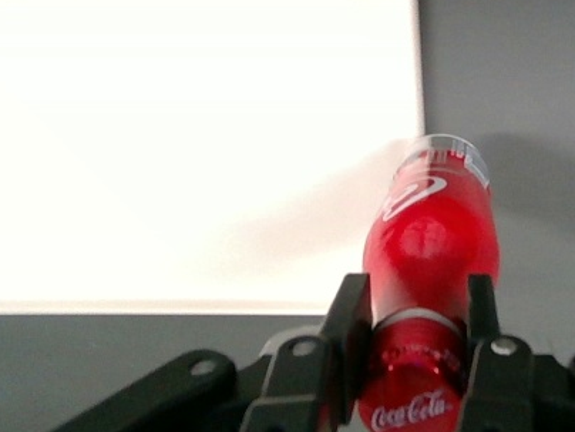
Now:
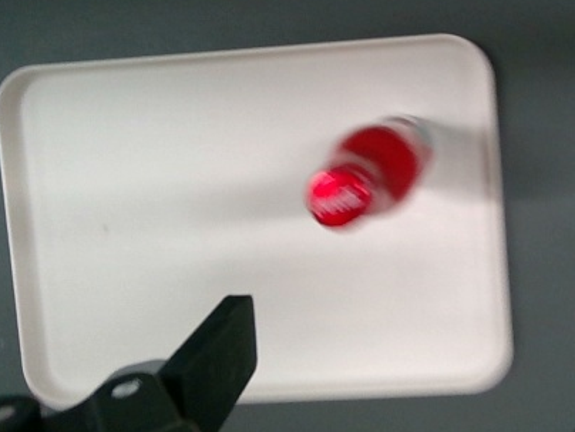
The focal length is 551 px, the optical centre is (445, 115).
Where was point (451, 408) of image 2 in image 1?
hidden
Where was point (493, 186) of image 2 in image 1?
[413, 92]
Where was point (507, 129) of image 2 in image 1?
[431, 27]
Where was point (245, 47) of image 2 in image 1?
out of view
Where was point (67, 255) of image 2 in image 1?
out of view
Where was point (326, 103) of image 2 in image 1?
out of view
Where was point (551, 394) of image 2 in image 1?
hidden
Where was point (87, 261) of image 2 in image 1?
out of view
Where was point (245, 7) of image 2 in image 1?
out of view
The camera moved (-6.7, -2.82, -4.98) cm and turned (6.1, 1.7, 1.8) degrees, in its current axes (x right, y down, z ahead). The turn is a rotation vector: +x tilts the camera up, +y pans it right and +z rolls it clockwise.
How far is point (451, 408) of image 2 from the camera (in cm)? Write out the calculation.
Same point in image 1: hidden, so can't triangulate
Depth by eye ≈ 42.1 cm
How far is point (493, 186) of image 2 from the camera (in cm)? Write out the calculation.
Same point in image 1: (413, 92)
Lens distortion: small
With the camera's turn undone = (413, 92) rotated by (-6.1, -1.7, -1.8) degrees = (397, 152)
Disparity in x = 397 - 493 = -96 px
Pixels from centre = 397 - 445 = -48 px
Depth = (focal length * move right - pixels from centre * move ahead) / disparity = (551 * (-6.7) - (-48) * (-4.98)) / (-96) = (-3691.7 - 239.04) / (-96) = -3930.74 / (-96) = 40.9 cm
